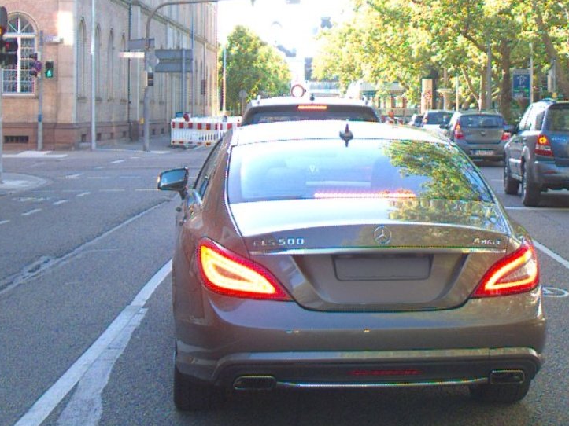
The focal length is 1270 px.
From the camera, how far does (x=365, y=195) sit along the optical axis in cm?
611

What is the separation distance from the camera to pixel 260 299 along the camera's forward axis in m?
5.67

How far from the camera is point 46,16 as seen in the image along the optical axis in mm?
44324

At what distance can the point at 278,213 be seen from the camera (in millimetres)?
5786

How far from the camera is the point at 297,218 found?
574 centimetres

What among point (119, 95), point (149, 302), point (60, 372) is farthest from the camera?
point (119, 95)

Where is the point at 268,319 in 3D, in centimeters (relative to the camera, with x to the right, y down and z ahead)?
(-7, 45, 568)

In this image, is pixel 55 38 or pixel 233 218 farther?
pixel 55 38

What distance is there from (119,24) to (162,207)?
34.5 meters

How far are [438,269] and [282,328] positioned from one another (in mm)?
747

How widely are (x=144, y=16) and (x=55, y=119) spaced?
1511cm

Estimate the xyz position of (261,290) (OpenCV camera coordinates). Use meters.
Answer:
(-0.10, 0.33, 5.72)

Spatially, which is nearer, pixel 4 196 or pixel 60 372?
pixel 60 372

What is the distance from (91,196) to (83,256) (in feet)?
30.7

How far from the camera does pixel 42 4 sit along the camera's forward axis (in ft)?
145

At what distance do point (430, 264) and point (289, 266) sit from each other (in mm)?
635

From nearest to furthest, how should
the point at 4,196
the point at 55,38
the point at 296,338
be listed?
the point at 296,338 → the point at 4,196 → the point at 55,38

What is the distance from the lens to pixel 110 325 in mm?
9397

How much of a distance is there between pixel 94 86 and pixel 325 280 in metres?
39.9

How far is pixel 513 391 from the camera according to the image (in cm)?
620

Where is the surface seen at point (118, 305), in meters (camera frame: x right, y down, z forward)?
(-1.31, 0.70, 10.28)

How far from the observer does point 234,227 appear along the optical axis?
5.76 m
